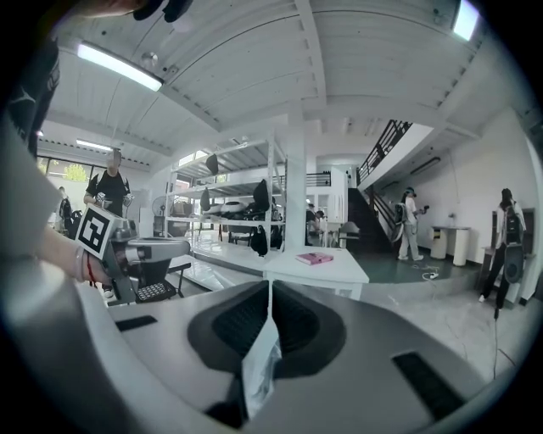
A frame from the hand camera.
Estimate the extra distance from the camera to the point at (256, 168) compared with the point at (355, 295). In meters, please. 1.34
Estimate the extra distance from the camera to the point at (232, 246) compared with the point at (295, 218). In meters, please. 0.34
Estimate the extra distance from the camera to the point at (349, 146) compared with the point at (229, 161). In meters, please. 3.93
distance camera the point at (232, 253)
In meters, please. 1.47
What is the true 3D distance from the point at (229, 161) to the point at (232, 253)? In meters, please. 1.25
